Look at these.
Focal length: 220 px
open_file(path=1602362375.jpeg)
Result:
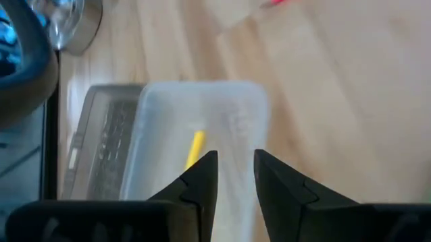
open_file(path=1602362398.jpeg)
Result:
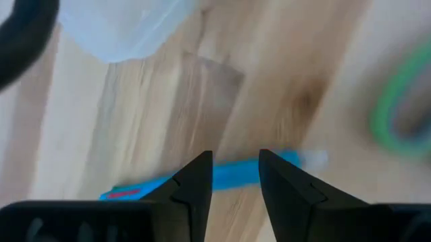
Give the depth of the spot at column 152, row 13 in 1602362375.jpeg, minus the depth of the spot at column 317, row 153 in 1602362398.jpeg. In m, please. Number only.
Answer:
0.194
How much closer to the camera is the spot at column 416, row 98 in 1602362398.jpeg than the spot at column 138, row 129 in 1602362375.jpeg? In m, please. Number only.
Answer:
0.120
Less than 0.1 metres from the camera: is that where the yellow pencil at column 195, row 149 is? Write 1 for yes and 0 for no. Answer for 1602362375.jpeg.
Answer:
0
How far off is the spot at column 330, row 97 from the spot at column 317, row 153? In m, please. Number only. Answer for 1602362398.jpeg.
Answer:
0.033
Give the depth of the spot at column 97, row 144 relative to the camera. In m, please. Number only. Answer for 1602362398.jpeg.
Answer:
0.158
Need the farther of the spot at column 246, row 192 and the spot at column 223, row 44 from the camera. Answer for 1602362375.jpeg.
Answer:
spot at column 223, row 44
